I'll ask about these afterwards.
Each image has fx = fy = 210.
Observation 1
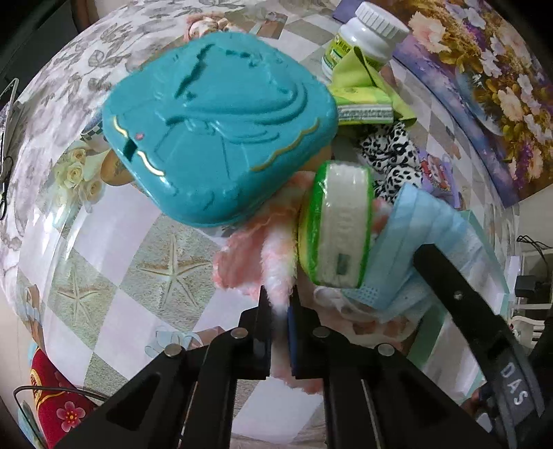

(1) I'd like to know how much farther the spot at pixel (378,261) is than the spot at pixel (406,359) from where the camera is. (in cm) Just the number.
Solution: 6.0
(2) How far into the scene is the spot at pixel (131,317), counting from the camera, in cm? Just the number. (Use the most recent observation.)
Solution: 11.7
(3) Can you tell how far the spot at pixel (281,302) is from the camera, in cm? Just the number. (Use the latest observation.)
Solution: 10.3
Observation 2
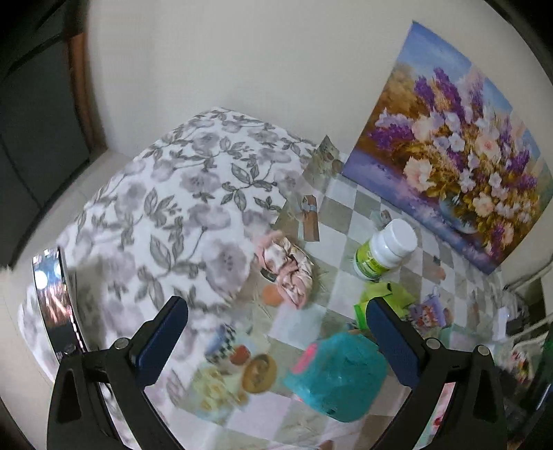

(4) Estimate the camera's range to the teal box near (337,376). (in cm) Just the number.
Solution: 15.4
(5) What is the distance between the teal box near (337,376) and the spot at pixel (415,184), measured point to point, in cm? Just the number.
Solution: 40.8
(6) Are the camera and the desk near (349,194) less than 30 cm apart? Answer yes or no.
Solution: no
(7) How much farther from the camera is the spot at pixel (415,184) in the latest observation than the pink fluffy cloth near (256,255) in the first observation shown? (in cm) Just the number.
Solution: 25.9
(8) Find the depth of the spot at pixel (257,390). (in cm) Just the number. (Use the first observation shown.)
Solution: 13.1
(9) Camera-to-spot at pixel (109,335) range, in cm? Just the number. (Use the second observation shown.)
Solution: 18.9
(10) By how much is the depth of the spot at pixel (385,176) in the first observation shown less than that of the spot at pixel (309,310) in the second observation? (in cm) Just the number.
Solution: 10.1
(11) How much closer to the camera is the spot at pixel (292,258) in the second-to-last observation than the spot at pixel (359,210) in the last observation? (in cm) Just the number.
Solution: 27.6
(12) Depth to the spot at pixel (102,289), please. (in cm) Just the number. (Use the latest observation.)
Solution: 21.5
